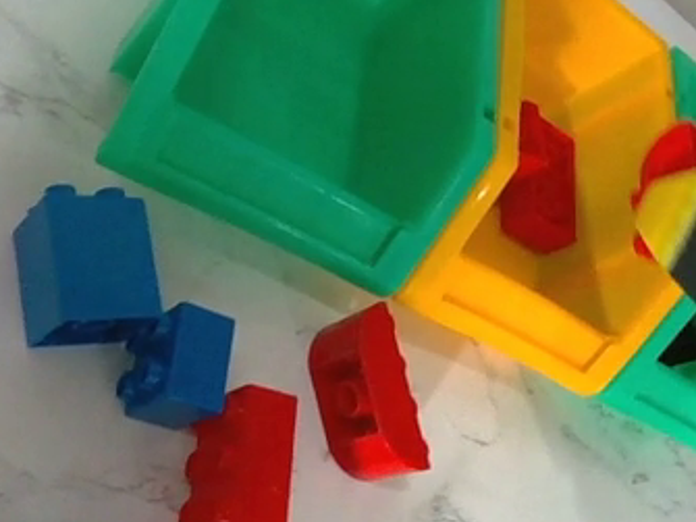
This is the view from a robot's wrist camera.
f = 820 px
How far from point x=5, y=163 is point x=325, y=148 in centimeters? 14 cm
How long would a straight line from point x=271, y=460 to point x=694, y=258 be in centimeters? Roughly 15 cm in a straight line.
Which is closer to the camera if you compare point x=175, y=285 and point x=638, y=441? Point x=175, y=285 is nearer.
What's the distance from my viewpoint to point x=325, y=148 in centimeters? Maybe 35 cm.
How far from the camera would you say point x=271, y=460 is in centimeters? I'd say 25 cm.
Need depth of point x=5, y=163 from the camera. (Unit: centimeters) Roughly 26 cm from the viewpoint.
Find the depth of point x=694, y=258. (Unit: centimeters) The depth is 26 cm.
